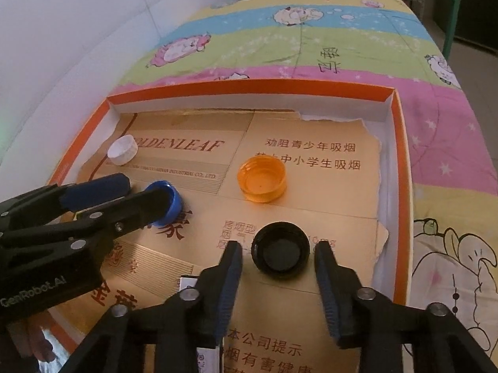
Q1. If the column index for the orange cap at pixel (261, 177) were accidentally copied from the blue cap at pixel (176, 207), would it be too large or too small, with columns numbered left to right?
A1. Too small.

Q2. Would sliding the blue cap at pixel (176, 207) rightward in the image start closing the horizontal gap to the orange cap at pixel (261, 177)?
A2. Yes.

